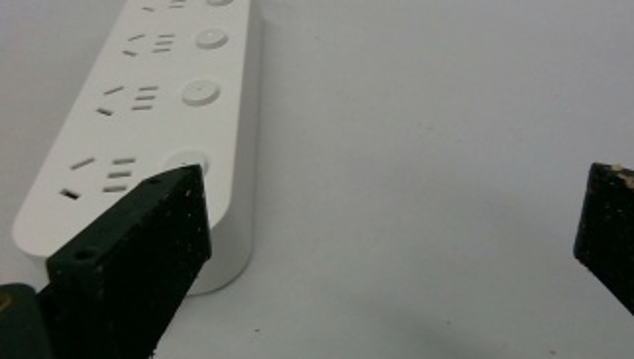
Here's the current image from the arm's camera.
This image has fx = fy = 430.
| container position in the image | Not visible |
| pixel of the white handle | Can't see any white handle |
| the power strip at [152, 104] z-depth | 17.6 centimeters |
